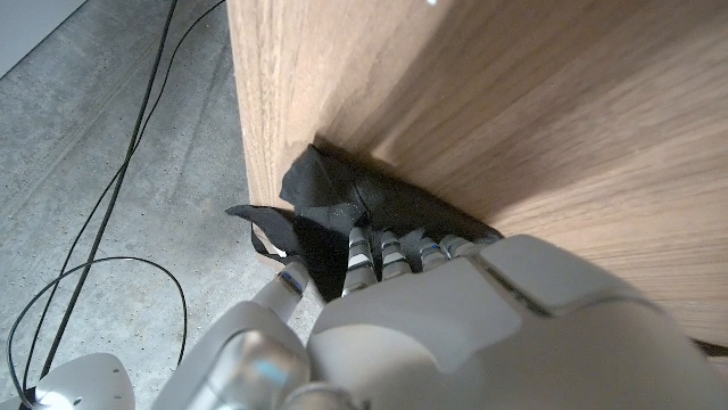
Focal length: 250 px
- Is the surface at x=387, y=93 nearer to the camera than the surface at x=600, y=79, or the other way round?
= surface at x=600, y=79
- Which lies at the greater depth: the surface at x=333, y=88 or the surface at x=462, y=18?
= surface at x=333, y=88
- Need depth of the surface at x=291, y=104 from the camera. In mm, please. No need to be exact.
= 130
- Estimate how far from the lens the surface at x=403, y=145 is. In mm, please. No need to be exact.
= 128
- More than 2000 millimetres between the camera and the surface at x=203, y=201?
= no
- How long would a straight line from the surface at x=403, y=145 to the surface at x=600, y=79 be? In mm, please. No need to be exact.
= 72
- How long would a straight line from the surface at x=333, y=88 to the surface at x=203, y=201 be? In mm, please. No need to be exact.
= 895
